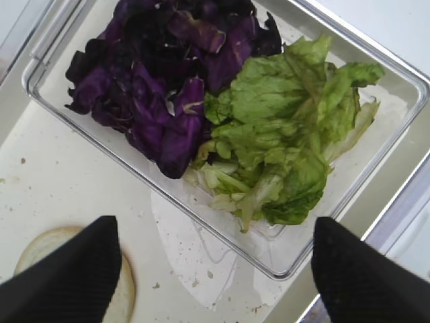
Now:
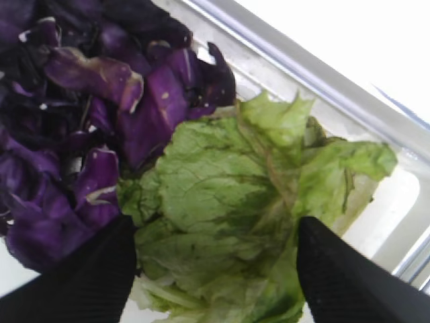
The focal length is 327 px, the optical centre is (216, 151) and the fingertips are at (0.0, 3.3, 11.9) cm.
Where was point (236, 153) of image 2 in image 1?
[282, 78]
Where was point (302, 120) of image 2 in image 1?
[325, 48]
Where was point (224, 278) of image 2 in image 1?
[271, 149]
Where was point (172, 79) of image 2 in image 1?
[242, 34]
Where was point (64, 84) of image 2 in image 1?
[178, 34]
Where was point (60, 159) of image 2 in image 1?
[166, 85]
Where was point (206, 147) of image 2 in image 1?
[263, 74]
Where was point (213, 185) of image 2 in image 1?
[266, 98]
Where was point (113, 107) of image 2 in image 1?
[203, 53]
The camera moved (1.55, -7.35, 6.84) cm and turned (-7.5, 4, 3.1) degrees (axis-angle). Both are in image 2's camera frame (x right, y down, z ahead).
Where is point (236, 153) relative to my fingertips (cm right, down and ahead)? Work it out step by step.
In image 1: (282, 78)
Lens distortion: small
Without the rotation = (282, 78) rotated by (7.5, -4, -3.1) degrees = (255, 30)
Parallax in y = 30 - 153 = -123 px
Pixels from centre = 30 - 151 = -121 px
Depth = (focal length * move down - pixels from centre * move ahead) / parallax = (327 * (-7.35) - (-121) * 6.84) / (-123) = (-2403.45 - (-827.64)) / (-123) = -1575.81 / (-123) = 12.8 cm
Right of the camera = (x - centre x) * depth / focal length = (236 - 216) * 12.8 / 327 = 0.8 cm
Down from the camera = (y - centre y) * depth / focal length = (153 - 151) * 12.8 / 327 = 0.1 cm
Offset = (right, down, depth) - fingertips = (0.8, 0.1, 12.8) - (0.0, 3.3, 11.9) = (0.8, -3.2, 0.9) cm
Between the fingers? no
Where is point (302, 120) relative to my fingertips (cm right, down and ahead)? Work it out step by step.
In image 1: (325, 48)
Lens distortion: small
Without the rotation = (325, 48) rotated by (7.5, -4, -3.1) degrees = (298, -4)
Parallax in y = -4 - 120 = -124 px
Pixels from centre = -4 - 151 = -155 px
Depth = (focal length * move down - pixels from centre * move ahead) / parallax = (327 * (-7.35) - (-155) * 6.84) / (-124) = (-2403.45 - (-1060.2)) / (-124) = -1343.25 / (-124) = 10.8 cm
Right of the camera = (x - centre x) * depth / focal length = (302 - 216) * 10.8 / 327 = 2.8 cm
Down from the camera = (y - centre y) * depth / focal length = (120 - 151) * 10.8 / 327 = -1.0 cm
Offset = (right, down, depth) - fingertips = (2.8, -1.0, 10.8) - (0.0, 3.3, 11.9) = (2.8, -4.3, -1.1) cm
Between the fingers? no
